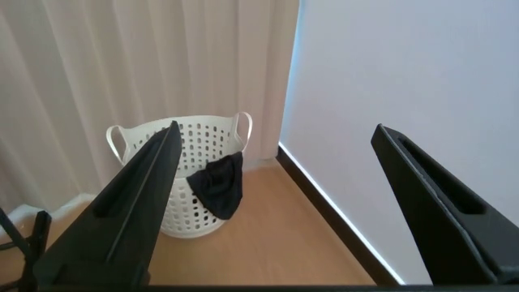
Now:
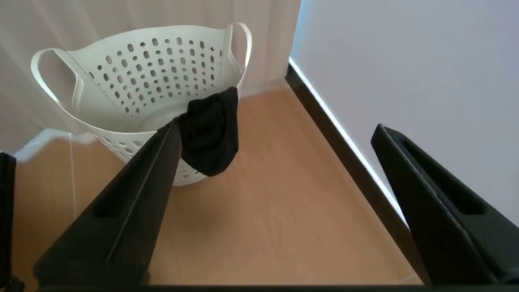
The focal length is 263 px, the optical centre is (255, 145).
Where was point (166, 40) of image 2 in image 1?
[189, 125]
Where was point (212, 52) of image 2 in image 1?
[222, 133]
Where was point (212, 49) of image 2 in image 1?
[222, 131]
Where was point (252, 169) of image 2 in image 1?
[251, 226]
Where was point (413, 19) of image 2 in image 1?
[355, 109]
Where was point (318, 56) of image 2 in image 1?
[300, 138]
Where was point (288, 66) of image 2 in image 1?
[278, 148]
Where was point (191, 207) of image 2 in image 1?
[199, 256]
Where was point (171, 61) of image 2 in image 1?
[190, 140]
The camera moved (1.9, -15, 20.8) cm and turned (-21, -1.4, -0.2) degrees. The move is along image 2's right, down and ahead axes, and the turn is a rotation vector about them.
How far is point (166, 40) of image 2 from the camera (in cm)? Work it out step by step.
Match in image 1: (189, 125)
Lens distortion: small
Corrected for the turn = (189, 125) rotated by (21, 1.4, 0.2) degrees = (190, 21)
Disparity in x = 190 − 166 = 24 px
Pixels from centre = 190 − 255 = -65 px
Depth = (focal length × move right − pixels from centre × move ahead) / disparity = (263 × 1.9 − (-65) × 20.8) / 24 = (499.7 − (-1352)) / 24 = 1851.7 / 24 = 77.2 cm
